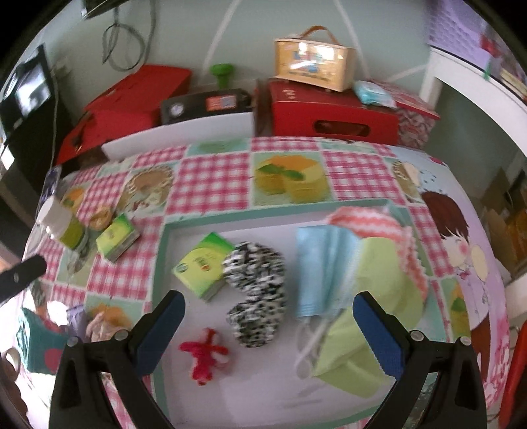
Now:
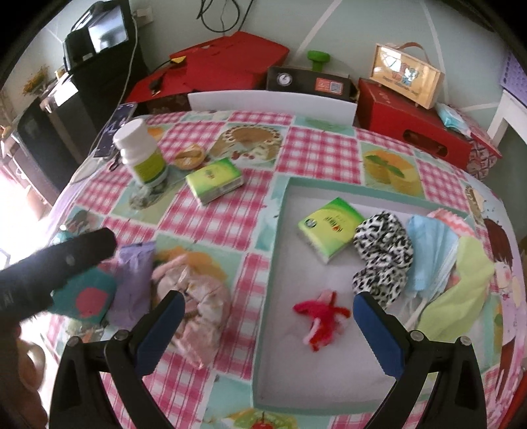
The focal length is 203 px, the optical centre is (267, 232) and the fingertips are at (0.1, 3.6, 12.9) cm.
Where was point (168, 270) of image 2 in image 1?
[93, 327]
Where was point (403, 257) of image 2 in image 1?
[268, 289]
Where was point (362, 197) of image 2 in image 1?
[245, 221]
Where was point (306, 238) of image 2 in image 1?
[181, 282]
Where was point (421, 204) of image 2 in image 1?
[319, 207]
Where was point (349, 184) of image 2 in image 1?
[231, 212]
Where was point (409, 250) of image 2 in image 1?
[276, 279]
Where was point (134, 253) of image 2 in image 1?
[73, 315]
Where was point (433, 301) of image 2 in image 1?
[334, 322]
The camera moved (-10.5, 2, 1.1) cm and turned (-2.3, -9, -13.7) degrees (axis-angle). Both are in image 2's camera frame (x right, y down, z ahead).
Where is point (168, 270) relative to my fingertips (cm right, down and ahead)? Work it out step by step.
Same point in image 1: (93, 327)
Lens distortion: too large to triangulate
Depth by eye ≈ 18.4 cm
Right of the camera ≈ -10.0 cm
Down from the camera ≈ 3.8 cm
Offset = (right, down, depth) - fingertips = (-10.0, 3.8, 18.4) - (0.1, 3.6, 12.9) = (-10.1, 0.2, 5.5) cm
If I closed now, would that point be between the fingertips? no
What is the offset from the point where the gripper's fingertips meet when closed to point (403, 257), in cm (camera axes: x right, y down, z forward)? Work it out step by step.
Same point in image 1: (268, 289)
Lens distortion: too large to triangulate
Depth by eye ≈ 14.8 cm
Right of the camera ≈ 12.0 cm
Down from the camera ≈ 2.2 cm
Offset = (right, down, depth) - fingertips = (12.0, 2.2, 14.8) - (0.1, 3.6, 12.9) = (11.9, -1.4, 1.9) cm
If I closed now, would that point be between the fingertips? no
